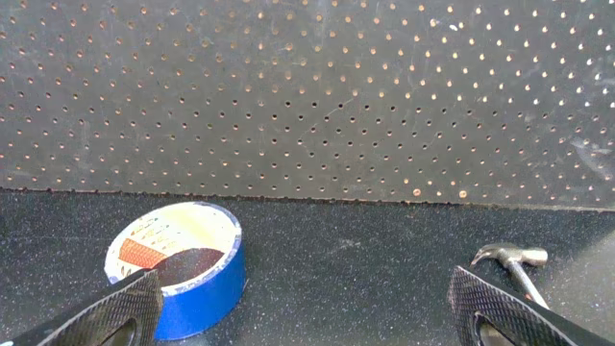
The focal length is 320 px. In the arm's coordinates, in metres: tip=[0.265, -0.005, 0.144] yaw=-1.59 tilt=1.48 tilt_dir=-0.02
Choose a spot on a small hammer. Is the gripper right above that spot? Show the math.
Small hammer: at (514, 264)
Spot straight below the gripper: below the image
Offset right in the image ≈ 0.181 m
Offset up in the image ≈ 0.116 m
Image right, in the arm's axes = (cos(yaw), sin(yaw)) = (cos(-1.59), sin(-1.59)) = (-0.019, -1.000)
Image up, in the arm's axes = (-sin(yaw), cos(yaw)) = (1.000, -0.019)
Move = offset right · image right + offset up · image up = 0.181 · (-0.019, -1.000) + 0.116 · (1.000, -0.019) = (0.113, -0.183) m
New position = tip + move = (0.265, -0.005) + (0.113, -0.183) = (0.378, -0.188) m
Distance to move = √(0.113² + (-0.183)²) = 0.215 m
Lined up (within 0.02 m)? 0.215 ≥ 0.02, so no
